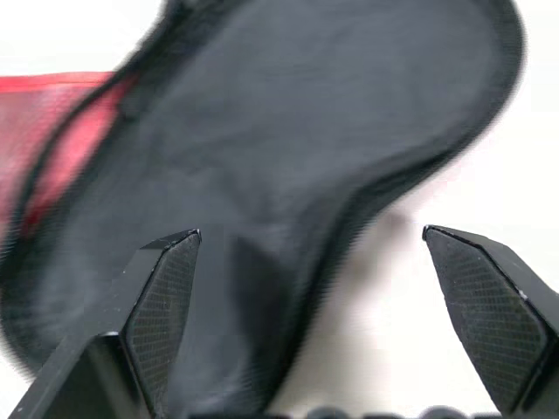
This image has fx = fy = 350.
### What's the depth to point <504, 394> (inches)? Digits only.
2.7

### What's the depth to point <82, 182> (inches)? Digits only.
6.3

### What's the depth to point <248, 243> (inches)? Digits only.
5.4

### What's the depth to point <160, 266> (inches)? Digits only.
2.9

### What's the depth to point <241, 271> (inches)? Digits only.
5.2

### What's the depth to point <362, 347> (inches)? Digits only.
4.7

